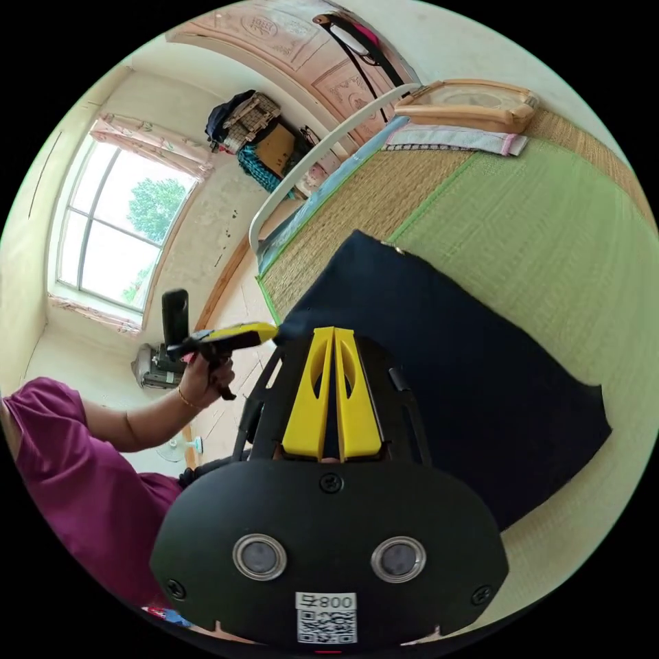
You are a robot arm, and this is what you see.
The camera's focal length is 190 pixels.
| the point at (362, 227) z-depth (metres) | 0.45 |
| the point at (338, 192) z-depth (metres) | 0.56 |
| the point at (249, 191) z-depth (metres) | 2.33 |
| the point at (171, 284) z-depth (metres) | 2.66 |
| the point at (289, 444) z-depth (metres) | 0.06 |
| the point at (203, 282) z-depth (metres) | 2.96 |
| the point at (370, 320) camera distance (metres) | 0.31 |
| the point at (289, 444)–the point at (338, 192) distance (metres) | 0.72 |
